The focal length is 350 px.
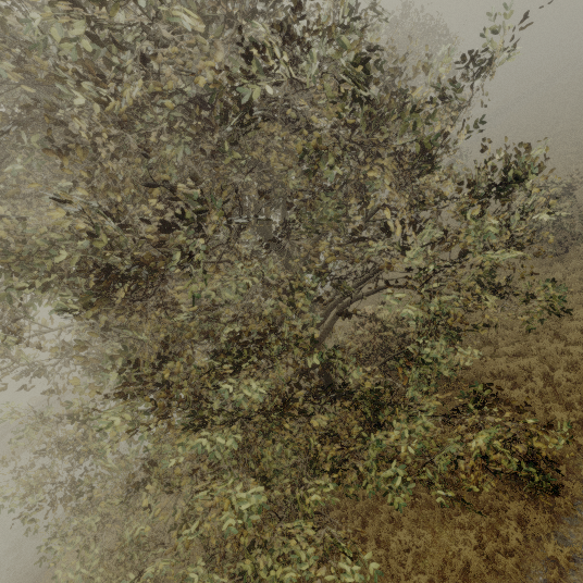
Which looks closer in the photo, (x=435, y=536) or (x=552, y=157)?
(x=435, y=536)

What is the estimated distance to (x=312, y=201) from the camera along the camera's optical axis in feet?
22.3

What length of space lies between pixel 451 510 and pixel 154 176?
1103cm

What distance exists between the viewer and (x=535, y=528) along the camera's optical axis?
28.2ft

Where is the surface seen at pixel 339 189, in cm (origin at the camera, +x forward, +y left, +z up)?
(720, -102, 214)

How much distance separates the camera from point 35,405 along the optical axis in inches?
1082

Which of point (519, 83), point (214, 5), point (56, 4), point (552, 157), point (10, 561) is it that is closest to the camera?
point (56, 4)

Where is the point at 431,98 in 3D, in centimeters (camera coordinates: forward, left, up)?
(571, -235, 324)

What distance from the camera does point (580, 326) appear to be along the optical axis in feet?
42.4

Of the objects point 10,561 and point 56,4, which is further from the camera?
point 10,561

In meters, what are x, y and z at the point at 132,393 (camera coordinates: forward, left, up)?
(5.60, 2.52, -1.60)

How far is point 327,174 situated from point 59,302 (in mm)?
4266

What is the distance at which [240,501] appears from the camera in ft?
17.2

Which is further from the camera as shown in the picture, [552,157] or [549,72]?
[549,72]

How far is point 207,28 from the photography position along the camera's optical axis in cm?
475

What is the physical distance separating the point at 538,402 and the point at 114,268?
502 inches

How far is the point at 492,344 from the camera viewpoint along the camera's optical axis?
14409 mm

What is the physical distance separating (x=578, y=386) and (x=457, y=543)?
239 inches

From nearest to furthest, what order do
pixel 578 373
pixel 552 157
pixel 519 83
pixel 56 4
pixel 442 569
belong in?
1. pixel 56 4
2. pixel 442 569
3. pixel 578 373
4. pixel 552 157
5. pixel 519 83

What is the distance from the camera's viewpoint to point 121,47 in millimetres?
3442

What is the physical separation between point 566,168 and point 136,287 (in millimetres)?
30968
